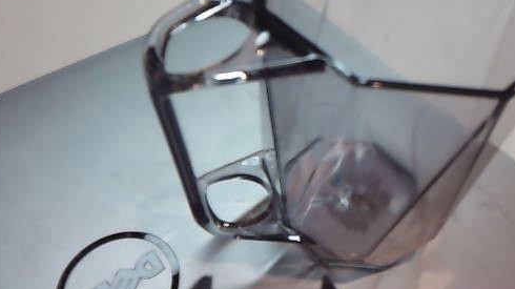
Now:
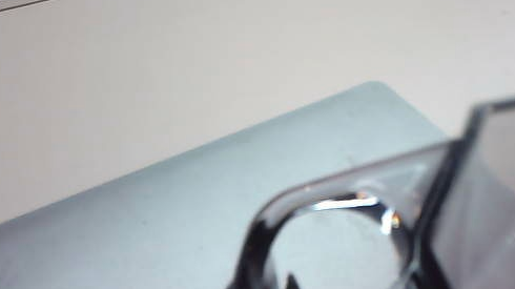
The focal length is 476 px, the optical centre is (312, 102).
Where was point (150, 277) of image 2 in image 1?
[76, 150]
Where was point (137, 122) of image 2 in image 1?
[51, 35]
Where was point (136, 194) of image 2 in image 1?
[55, 90]
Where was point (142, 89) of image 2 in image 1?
[53, 6]
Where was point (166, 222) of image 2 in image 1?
[86, 109]
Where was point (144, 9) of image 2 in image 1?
out of view
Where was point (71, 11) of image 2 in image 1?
out of view
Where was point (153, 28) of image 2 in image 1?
out of view
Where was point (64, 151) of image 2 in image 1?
out of view
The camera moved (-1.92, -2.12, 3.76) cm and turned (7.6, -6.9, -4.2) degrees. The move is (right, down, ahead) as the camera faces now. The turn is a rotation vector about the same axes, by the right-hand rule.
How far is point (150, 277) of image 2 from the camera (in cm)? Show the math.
Same point in image 1: (76, 150)
Lens distortion: small
With the camera's turn undone = (76, 150) rotated by (-7.6, 6.9, 4.2) degrees = (135, 196)
Parallax in y = 196 - 277 = -81 px
Pixels from centre = 196 - 102 = 94 px
Depth = (focal length * move down - pixels from centre * move ahead) / parallax = (476 * (-2.12) - 94 * 3.76) / (-81) = (-1009.12 - 353.44) / (-81) = -1362.56 / (-81) = 16.8 cm
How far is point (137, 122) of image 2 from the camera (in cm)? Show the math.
Same point in image 1: (51, 35)
Lens distortion: small
With the camera's turn undone = (51, 35) rotated by (-7.6, 6.9, 4.2) degrees = (127, 85)
Parallax in y = 85 - 122 = -37 px
Pixels from centre = 85 - 102 = -17 px
Depth = (focal length * move down - pixels from centre * move ahead) / parallax = (476 * (-2.12) - (-17) * 3.76) / (-37) = (-1009.12 - (-63.92)) / (-37) = -945.2 / (-37) = 25.5 cm
